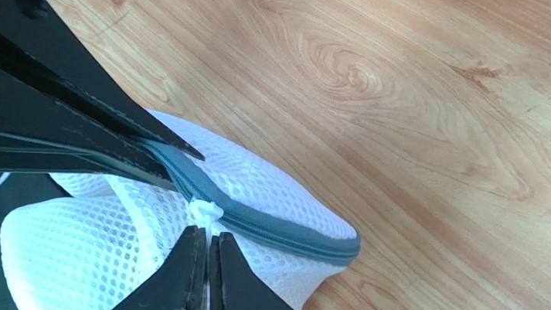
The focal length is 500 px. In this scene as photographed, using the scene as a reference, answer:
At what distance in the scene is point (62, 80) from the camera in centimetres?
13.0

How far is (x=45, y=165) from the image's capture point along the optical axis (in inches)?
6.48

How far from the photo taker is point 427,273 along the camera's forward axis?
0.28 meters

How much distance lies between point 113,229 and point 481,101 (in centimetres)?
20.9

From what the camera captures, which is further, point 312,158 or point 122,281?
point 312,158

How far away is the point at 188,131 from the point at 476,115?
0.17 metres

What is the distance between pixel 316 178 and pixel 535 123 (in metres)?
0.12

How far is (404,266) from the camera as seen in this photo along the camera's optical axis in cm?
28.4

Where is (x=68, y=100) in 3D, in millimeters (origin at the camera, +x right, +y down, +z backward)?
(-59, -16, -136)

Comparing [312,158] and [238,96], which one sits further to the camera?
[238,96]

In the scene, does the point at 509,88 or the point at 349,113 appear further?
the point at 349,113

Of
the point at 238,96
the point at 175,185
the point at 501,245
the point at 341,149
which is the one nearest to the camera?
the point at 175,185

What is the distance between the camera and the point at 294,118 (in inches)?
12.56

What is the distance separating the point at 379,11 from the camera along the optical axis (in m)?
0.31

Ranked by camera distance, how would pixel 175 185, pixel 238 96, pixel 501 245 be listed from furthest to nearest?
pixel 238 96 → pixel 501 245 → pixel 175 185

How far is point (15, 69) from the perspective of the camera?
12.4 centimetres

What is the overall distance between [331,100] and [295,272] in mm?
150

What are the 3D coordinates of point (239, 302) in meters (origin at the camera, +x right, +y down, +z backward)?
(-0.007, 0.026, -0.088)

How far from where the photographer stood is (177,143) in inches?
6.42

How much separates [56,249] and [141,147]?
0.06 m

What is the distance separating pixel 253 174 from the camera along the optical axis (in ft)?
0.61

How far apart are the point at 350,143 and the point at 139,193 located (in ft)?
0.54

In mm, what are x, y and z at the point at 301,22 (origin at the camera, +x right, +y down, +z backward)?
(15, -84, -328)
